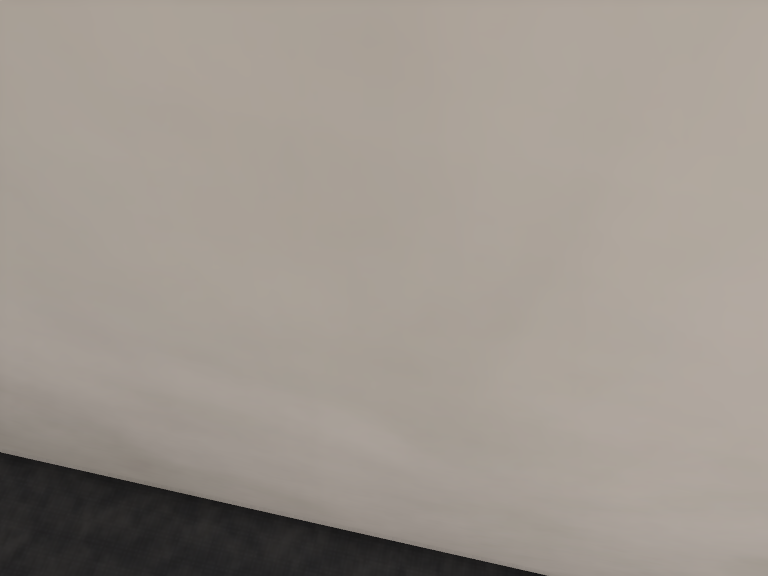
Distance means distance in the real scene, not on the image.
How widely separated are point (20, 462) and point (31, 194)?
915 millimetres

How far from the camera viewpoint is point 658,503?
0.400 metres

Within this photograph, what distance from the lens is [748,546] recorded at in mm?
462

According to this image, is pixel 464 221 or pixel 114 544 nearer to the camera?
pixel 464 221

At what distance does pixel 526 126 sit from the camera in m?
0.132

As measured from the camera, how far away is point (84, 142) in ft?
0.556

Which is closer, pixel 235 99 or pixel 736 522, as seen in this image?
pixel 235 99

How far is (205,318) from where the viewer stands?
0.881ft

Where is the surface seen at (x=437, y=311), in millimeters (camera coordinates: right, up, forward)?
(21, -9, 218)

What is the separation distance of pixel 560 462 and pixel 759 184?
0.877ft

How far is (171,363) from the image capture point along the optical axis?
0.339m

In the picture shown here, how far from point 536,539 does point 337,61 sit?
0.642 meters

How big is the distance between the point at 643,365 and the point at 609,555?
0.518 meters

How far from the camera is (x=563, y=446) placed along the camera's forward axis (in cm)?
33.1

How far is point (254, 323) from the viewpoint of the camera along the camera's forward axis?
0.262m

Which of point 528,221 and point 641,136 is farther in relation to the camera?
point 528,221

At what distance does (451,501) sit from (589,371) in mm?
350

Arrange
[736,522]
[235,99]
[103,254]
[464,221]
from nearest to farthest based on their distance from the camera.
[235,99], [464,221], [103,254], [736,522]

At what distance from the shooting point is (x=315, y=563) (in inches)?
35.13

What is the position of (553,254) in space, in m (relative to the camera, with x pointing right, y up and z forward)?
(0.053, 0.011, 0.172)

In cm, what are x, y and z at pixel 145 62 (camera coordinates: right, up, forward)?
(-6.0, 5.7, 13.8)

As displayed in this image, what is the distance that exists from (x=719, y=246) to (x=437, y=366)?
139 mm

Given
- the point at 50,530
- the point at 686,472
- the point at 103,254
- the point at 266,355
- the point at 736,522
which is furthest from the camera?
the point at 50,530
